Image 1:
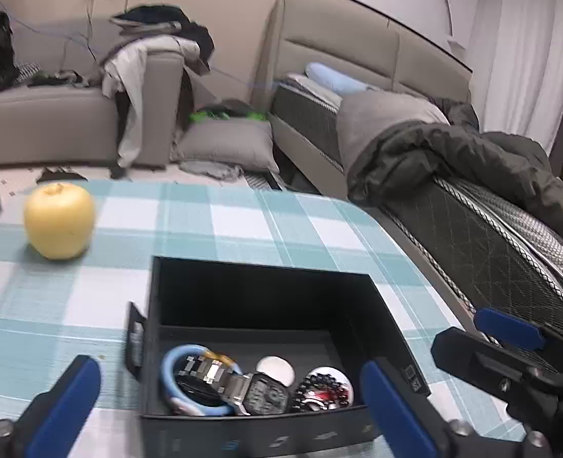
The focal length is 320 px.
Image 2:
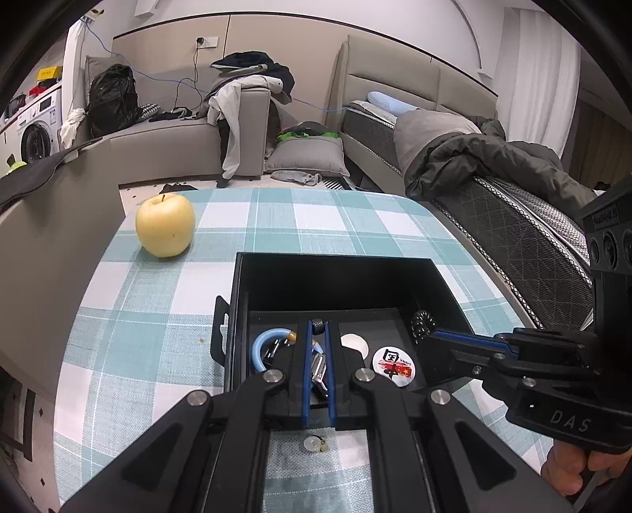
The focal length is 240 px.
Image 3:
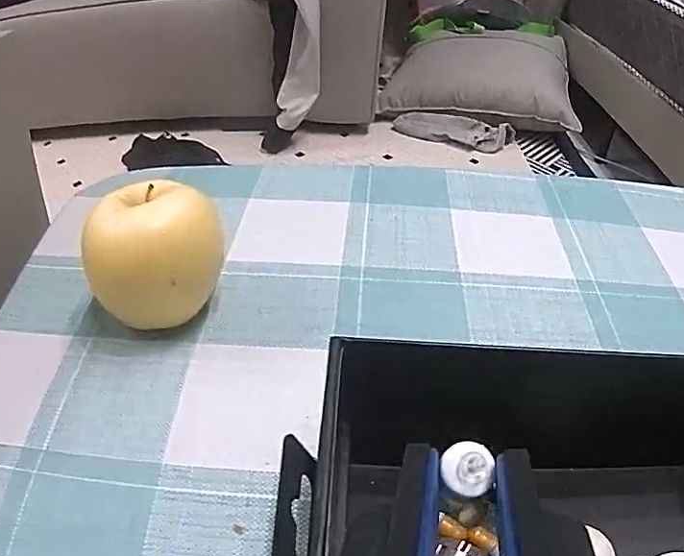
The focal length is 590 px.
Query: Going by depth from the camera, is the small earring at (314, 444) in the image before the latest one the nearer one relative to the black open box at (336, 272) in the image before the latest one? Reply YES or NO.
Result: YES
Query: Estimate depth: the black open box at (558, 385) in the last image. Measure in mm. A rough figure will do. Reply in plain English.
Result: About 204 mm from the camera.
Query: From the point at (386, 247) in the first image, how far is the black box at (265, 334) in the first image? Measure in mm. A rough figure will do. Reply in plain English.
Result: Estimated: 292 mm.
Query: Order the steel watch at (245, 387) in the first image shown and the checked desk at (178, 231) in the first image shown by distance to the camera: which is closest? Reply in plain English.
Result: The steel watch.
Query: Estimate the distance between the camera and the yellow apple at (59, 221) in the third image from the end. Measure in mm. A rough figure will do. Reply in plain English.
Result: It's about 228 mm away.
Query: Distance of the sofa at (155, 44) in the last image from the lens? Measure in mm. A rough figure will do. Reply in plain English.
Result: Looks like 1193 mm.
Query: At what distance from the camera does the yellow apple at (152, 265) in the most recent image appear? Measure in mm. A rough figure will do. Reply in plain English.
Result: It's 267 mm away.
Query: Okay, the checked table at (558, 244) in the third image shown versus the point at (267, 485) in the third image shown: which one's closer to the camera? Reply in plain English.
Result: It's the point at (267, 485) in the third image shown.
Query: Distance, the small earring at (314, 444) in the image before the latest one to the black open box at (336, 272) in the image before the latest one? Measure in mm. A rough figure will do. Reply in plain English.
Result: Approximately 138 mm.
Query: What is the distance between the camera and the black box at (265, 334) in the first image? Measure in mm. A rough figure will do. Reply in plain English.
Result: Depth: 262 mm.
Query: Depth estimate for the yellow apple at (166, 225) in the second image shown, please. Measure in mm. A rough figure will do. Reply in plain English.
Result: Close to 218 mm.
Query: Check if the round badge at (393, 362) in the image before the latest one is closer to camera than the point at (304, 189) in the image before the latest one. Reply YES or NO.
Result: YES
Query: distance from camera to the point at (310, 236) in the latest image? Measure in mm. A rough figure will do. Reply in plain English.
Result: 380 mm.
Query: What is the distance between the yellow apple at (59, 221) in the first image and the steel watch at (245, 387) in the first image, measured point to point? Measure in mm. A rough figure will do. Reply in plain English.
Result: Straight line: 209 mm.
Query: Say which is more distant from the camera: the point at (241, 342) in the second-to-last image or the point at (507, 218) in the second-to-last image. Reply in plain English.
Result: The point at (507, 218) in the second-to-last image, it's more distant.
